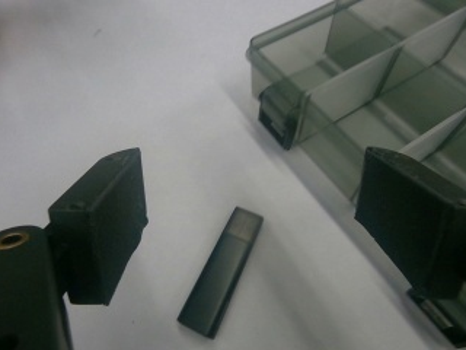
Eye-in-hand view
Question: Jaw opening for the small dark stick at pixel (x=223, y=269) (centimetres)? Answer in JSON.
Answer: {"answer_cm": 1.7}

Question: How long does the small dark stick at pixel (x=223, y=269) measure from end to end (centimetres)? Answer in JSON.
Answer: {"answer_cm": 5.9}

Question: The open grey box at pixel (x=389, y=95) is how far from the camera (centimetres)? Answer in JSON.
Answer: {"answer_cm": 18.9}

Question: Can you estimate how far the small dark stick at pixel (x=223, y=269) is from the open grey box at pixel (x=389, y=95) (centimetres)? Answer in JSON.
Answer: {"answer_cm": 14.1}

